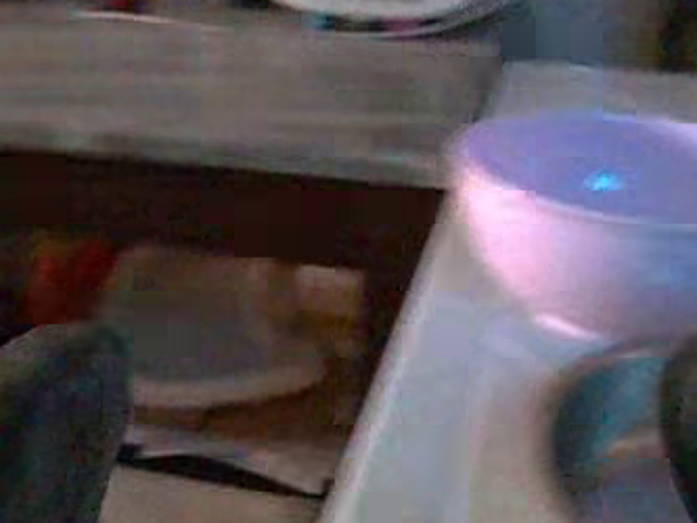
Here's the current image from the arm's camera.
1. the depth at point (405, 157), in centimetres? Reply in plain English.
Seen from the camera, point (405, 157) lies at a depth of 52.9 centimetres.
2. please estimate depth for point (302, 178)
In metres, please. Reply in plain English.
Point (302, 178) sits 0.545 metres from the camera.
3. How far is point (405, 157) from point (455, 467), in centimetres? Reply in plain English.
Measured in 3D, the distance from point (405, 157) to point (455, 467) is 29.9 centimetres.
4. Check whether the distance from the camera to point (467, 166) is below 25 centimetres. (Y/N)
N.
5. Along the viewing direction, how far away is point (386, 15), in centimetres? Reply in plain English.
Measured from the camera, point (386, 15) is 84.4 centimetres away.
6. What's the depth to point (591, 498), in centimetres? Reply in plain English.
Point (591, 498) is at a depth of 23.3 centimetres.
